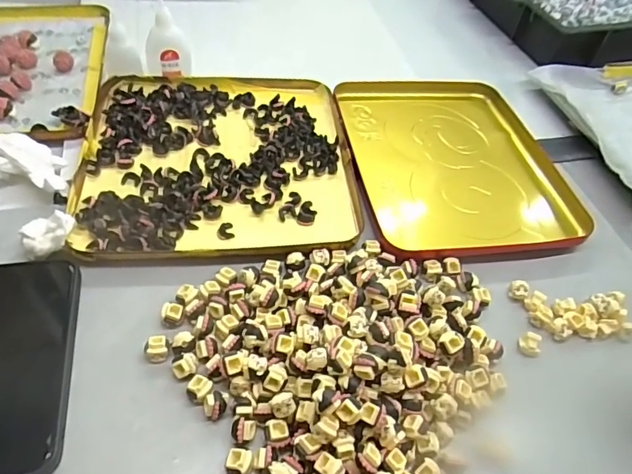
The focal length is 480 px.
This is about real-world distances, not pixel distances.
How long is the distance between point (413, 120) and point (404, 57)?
0.459 ft

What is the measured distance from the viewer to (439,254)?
40.4cm

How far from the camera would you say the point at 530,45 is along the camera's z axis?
65.3cm

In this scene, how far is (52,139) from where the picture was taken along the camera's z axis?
0.457m

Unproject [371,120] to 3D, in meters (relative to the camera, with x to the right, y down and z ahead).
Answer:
(0.061, -0.129, 0.531)

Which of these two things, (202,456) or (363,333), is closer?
(202,456)

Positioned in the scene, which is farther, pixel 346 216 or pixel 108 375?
pixel 346 216

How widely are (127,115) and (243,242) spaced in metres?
0.195

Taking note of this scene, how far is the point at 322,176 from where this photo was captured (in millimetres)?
462

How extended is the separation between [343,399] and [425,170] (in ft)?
0.910

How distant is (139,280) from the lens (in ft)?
1.217

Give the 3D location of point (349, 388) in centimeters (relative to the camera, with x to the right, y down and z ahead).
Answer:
(2.1, 9.5, 30.1)

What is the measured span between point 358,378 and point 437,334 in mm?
75

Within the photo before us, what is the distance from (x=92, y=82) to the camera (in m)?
0.514

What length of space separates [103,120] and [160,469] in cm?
33.4

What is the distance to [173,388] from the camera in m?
0.323

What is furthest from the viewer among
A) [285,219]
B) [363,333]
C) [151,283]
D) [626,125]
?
[626,125]

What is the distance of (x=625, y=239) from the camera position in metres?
0.460

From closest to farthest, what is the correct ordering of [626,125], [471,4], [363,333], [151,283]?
[363,333] < [151,283] < [626,125] < [471,4]

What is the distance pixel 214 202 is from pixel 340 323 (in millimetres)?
163

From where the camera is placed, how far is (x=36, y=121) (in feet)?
1.523

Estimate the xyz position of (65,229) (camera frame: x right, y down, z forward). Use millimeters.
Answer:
(-190, -5, 367)

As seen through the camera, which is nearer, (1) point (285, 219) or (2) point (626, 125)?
(1) point (285, 219)
